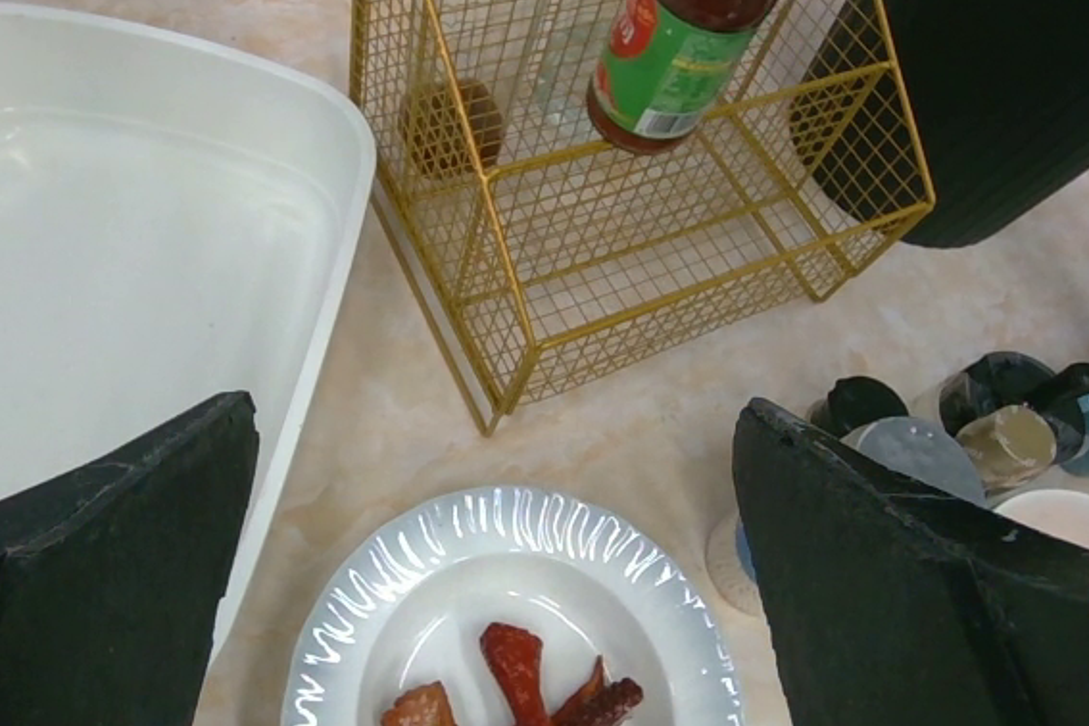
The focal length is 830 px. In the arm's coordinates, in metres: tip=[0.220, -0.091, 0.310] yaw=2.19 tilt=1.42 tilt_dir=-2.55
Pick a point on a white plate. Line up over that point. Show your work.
White plate: pixel (515, 556)
Going straight down, the gripper lands at: (391, 661)
Offset right in the image ≈ 0.057 m
Offset up in the image ≈ 0.048 m
Image right, in the arm's axes = (cos(yaw), sin(yaw)) = (cos(2.19), sin(2.19)) = (-0.580, 0.814)
Image up, in the arm's axes = (-sin(yaw), cos(yaw)) = (-0.814, -0.580)
Move = offset right × image right + offset up × image up = 0.057 × (-0.580, 0.814) + 0.048 × (-0.814, -0.580) = (-0.072, 0.019) m
New position = tip + move = (0.220, -0.091) + (-0.072, 0.019) = (0.148, -0.072) m
Length of the move = √((-0.072)² + 0.019²) = 0.074 m
Lined up before the move (within 0.02 m)? 0.074 ≥ 0.02, so no
